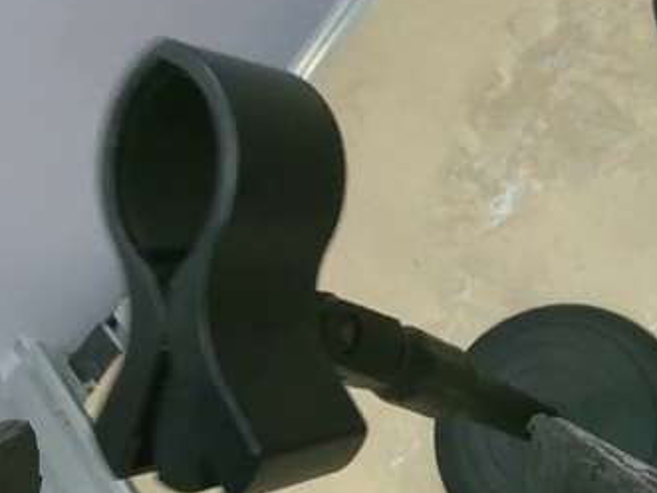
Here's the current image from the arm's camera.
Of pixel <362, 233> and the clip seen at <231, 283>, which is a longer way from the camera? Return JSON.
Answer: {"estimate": "pixel <362, 233>"}
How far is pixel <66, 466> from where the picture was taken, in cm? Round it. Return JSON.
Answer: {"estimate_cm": 53}
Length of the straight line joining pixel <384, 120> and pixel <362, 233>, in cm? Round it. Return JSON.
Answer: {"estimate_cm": 6}
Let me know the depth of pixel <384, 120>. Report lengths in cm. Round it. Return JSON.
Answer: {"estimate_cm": 48}
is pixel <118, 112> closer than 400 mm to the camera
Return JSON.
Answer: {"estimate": true}
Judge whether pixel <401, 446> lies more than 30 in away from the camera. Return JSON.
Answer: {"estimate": false}
